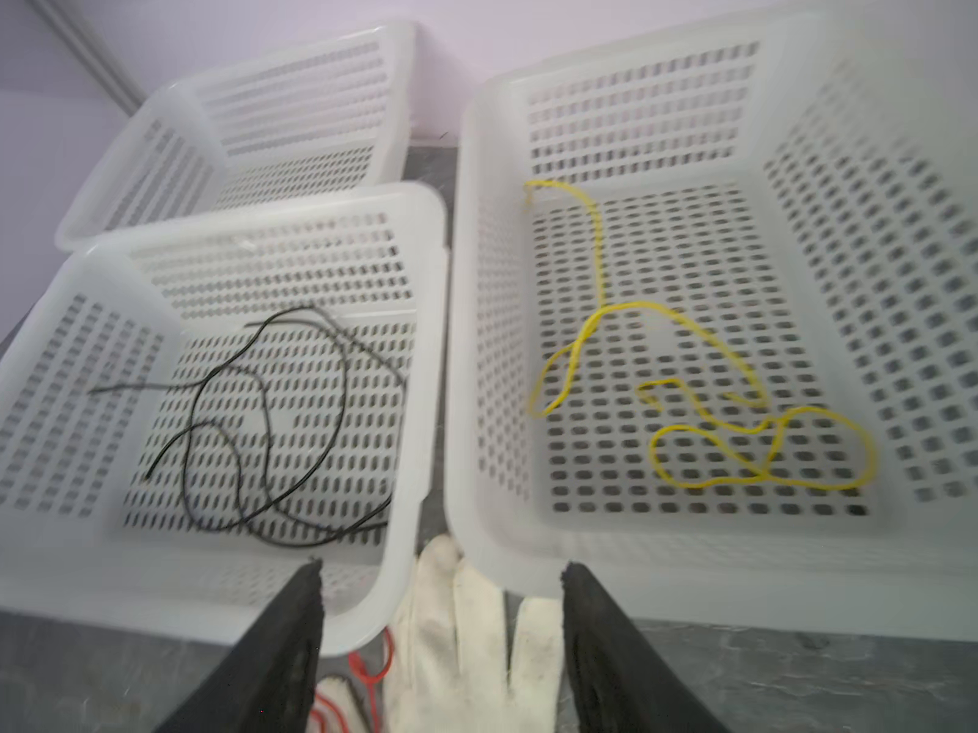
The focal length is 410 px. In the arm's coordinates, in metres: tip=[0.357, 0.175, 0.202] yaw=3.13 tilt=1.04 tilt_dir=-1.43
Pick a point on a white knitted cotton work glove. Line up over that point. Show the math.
White knitted cotton work glove: pixel (453, 688)
Spot straight below the gripper: (517, 608)
Offset right in the picture: about -0.040 m
Offset up in the picture: about -0.036 m
Picture right, in the arm's axes = (cos(yaw), sin(yaw)) = (cos(3.13), sin(3.13)) = (-1.000, 0.012)
Picture up, in the arm's axes = (-sin(yaw), cos(yaw)) = (-0.012, -1.000)
Move = offset right * picture right + offset up * picture up = -0.040 * (-1.000, 0.012) + (-0.036) * (-0.012, -1.000) = (0.040, 0.036) m
New position = tip + move = (0.357, 0.175) + (0.040, 0.036) = (0.397, 0.211) m
Length of the move = sqrt(0.040^2 + 0.036^2) = 0.054 m
Lined up before the move (within 0.02 m)? 0.054 >= 0.02, so no
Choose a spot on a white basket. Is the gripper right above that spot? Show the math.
White basket: pixel (41, 530)
Spot straight below the gripper: (517, 608)
Offset right in the picture: about -0.352 m
Offset up in the picture: about 0.054 m
Picture right, in the arm's axes = (cos(yaw), sin(yaw)) = (cos(3.13), sin(3.13)) = (-1.000, 0.012)
Picture up, in the arm's axes = (-sin(yaw), cos(yaw)) = (-0.012, -1.000)
Move = offset right * picture right + offset up * picture up = -0.352 * (-1.000, 0.012) + 0.054 * (-0.012, -1.000) = (0.351, -0.058) m
New position = tip + move = (0.357, 0.175) + (0.351, -0.058) = (0.708, 0.117) m
Length of the move = sqrt(0.351^2 + (-0.058)^2) = 0.356 m
Lined up (within 0.02 m)? 0.356 >= 0.02, so no
